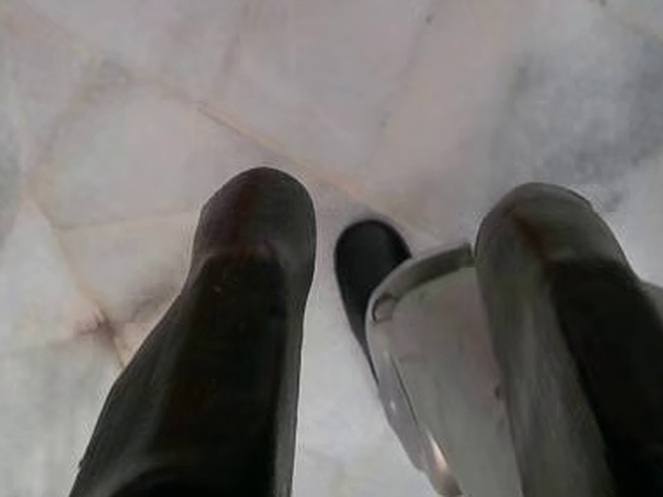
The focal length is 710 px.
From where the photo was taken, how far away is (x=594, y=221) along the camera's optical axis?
90 millimetres

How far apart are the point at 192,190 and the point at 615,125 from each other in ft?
1.24

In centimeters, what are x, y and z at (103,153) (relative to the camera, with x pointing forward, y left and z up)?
(62.6, 20.2, 8.4)

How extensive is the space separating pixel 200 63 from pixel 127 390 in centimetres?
57.8

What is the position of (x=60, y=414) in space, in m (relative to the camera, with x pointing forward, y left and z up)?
(0.667, 0.248, -0.151)

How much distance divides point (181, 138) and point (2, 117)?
16.0 cm

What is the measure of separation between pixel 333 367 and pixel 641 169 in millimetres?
326

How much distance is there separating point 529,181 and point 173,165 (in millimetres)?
315

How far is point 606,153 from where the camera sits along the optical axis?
61.3cm

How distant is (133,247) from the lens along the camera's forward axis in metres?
0.64

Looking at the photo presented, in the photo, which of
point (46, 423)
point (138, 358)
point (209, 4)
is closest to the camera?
point (138, 358)

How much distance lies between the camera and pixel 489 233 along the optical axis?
10.4cm

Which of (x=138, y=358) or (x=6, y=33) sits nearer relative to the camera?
(x=138, y=358)

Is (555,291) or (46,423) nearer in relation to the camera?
(555,291)

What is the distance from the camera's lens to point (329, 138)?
2.023 feet

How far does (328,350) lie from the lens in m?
0.64

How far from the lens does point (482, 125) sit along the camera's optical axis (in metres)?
0.61

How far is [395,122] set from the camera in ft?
2.01

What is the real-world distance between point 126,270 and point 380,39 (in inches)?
12.02

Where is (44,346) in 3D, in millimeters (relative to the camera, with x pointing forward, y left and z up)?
(657, 261, -88)

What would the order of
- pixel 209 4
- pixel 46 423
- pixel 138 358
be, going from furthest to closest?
pixel 46 423, pixel 209 4, pixel 138 358

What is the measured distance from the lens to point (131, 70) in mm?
612

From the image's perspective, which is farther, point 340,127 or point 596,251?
point 340,127
